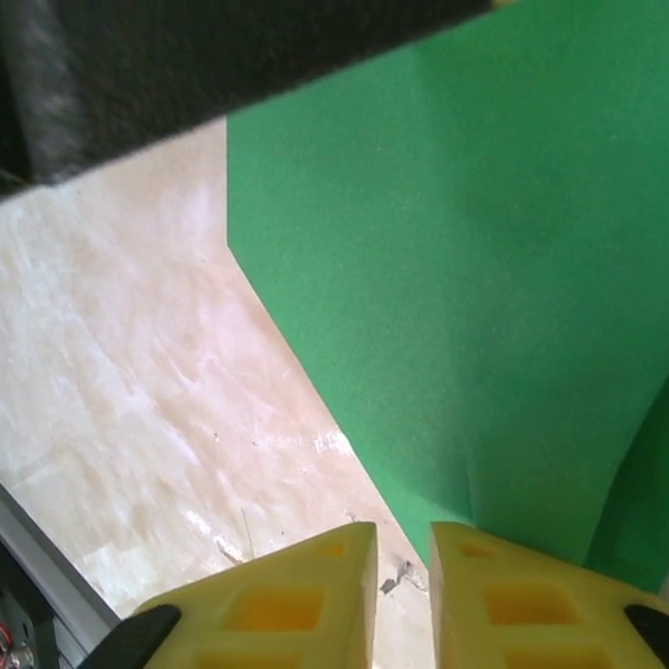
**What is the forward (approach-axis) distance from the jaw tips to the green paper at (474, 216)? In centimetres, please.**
1.5

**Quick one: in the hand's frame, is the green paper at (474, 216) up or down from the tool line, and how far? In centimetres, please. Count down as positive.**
-5.3

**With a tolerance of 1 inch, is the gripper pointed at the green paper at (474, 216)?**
No.

